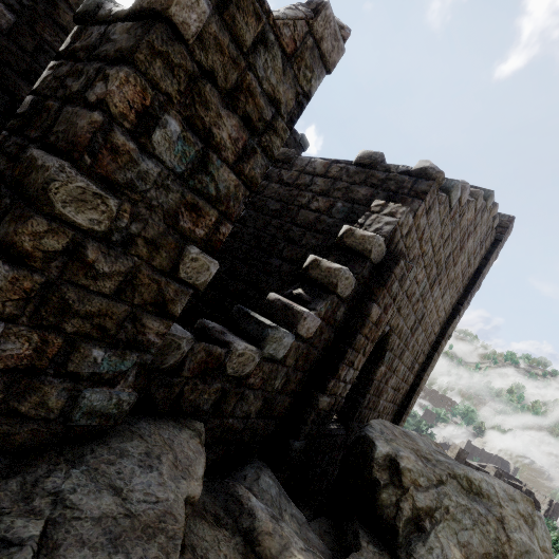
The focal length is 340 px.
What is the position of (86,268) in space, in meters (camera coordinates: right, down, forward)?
(-1.25, -0.06, 2.28)

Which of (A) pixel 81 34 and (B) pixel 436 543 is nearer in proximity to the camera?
(A) pixel 81 34

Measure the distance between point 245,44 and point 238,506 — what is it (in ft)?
13.6

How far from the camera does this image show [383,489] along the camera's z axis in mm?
5523

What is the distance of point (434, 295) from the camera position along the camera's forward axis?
37.0ft

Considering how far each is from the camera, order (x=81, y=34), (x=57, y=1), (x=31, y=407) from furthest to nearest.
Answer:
(x=57, y=1), (x=81, y=34), (x=31, y=407)

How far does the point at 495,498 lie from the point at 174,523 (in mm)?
7769

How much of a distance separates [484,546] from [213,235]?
26.0 ft

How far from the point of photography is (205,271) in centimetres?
293

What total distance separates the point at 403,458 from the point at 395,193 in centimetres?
539

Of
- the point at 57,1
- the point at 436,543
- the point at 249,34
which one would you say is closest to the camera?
the point at 249,34

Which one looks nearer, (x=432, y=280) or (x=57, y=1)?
(x=57, y=1)

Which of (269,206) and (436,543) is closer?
(436,543)

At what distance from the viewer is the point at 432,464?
6650mm

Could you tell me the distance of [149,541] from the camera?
6.89ft

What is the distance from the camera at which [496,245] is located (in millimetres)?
14568

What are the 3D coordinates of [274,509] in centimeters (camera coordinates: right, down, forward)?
(-6, 322, 450)

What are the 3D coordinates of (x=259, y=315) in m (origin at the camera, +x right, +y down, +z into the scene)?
(-0.29, 0.56, 5.15)

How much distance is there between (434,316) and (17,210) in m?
12.9

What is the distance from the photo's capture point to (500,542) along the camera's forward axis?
6337 mm

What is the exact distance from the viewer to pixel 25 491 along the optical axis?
2077mm

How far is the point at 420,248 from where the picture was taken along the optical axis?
815 centimetres

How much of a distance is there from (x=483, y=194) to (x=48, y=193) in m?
12.7
